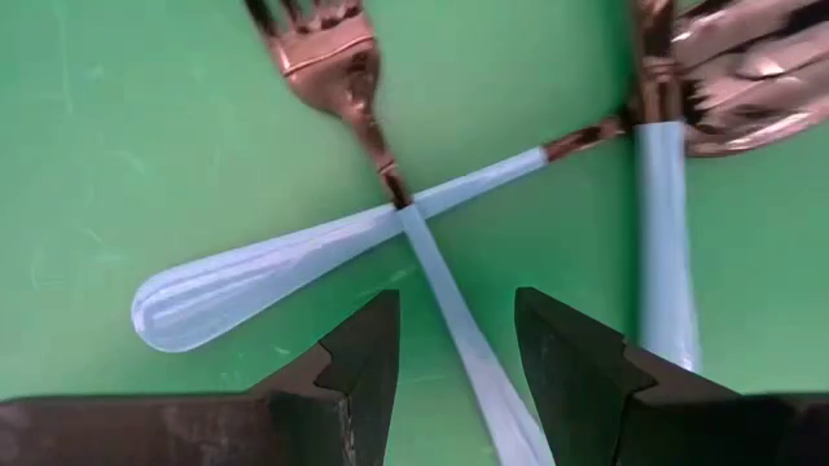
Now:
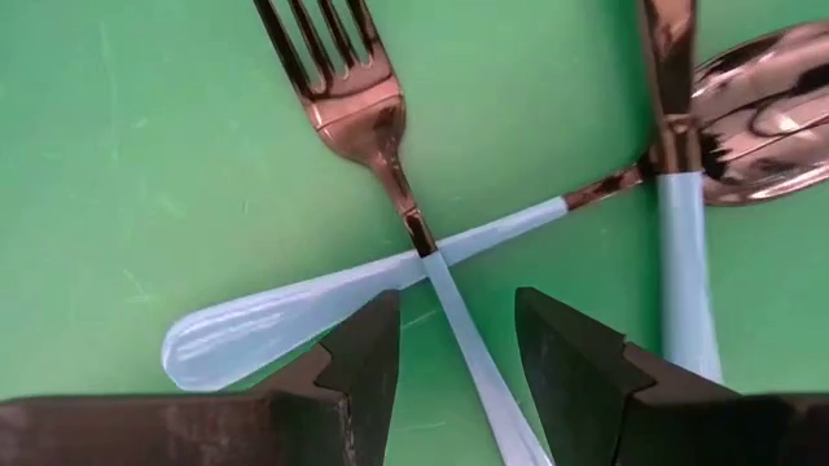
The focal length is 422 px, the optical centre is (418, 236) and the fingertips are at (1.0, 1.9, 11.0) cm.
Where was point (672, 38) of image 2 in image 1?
out of view
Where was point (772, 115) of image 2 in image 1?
[756, 59]
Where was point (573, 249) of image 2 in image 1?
[552, 200]
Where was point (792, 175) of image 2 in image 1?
[772, 122]
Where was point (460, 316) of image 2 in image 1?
[439, 271]
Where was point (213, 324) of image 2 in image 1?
[187, 288]
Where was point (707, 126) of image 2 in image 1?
[688, 71]
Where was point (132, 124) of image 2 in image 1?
[89, 72]
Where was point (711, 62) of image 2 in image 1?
[695, 6]
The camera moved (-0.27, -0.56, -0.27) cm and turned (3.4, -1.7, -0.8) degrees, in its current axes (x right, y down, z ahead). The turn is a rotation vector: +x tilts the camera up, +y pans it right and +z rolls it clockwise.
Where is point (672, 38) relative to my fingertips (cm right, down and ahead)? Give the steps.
In image 1: out of view, so can't triangulate
Depth by eye: about 10.7 cm
Right of the camera: about 6.6 cm
Down from the camera: about -5.1 cm
Offset = (right, down, depth) - fingertips = (6.6, -5.1, 10.7) - (1.0, 1.9, 11.0) = (5.6, -7.0, -0.3) cm
Would closing now pinch that exact spot? no
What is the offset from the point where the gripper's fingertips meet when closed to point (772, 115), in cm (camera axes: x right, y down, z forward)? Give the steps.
In image 1: (756, 59)
Lens distortion: small
Corrected for the turn = (756, 59) rotated by (-3.4, 1.7, 0.8) degrees = (771, 89)
Parallax in y = 89 - 115 = -26 px
Pixels from centre = 89 - 236 = -147 px
Depth = (focal length * move down - pixels from centre * move ahead) / parallax = (422 * (-0.56) - (-147) * (-0.27)) / (-26) = (-236.32 - 39.69) / (-26) = -276.01 / (-26) = 10.6 cm
Right of the camera = (x - centre x) * depth / focal length = (772 - 418) * 10.6 / 422 = 8.9 cm
Down from the camera = (y - centre y) * depth / focal length = (115 - 236) * 10.6 / 422 = -3.0 cm
Offset = (right, down, depth) - fingertips = (8.9, -3.0, 10.6) - (1.0, 1.9, 11.0) = (7.9, -4.9, -0.4) cm
Would closing now pinch that exact spot? no
